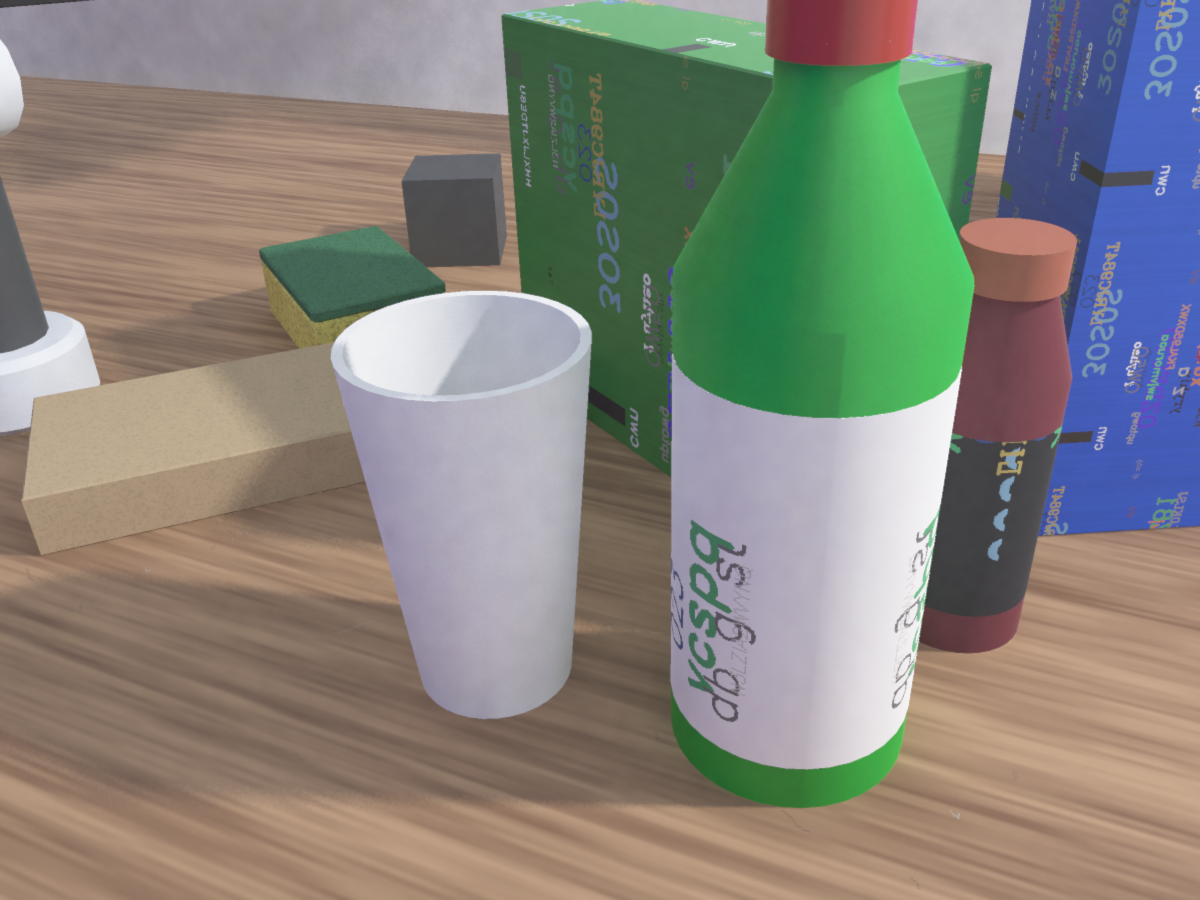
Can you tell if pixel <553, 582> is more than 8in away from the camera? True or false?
true

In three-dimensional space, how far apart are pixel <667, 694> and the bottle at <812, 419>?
I get 5.2in.

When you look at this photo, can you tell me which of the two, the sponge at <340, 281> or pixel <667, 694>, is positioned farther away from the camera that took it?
I think the sponge at <340, 281>.

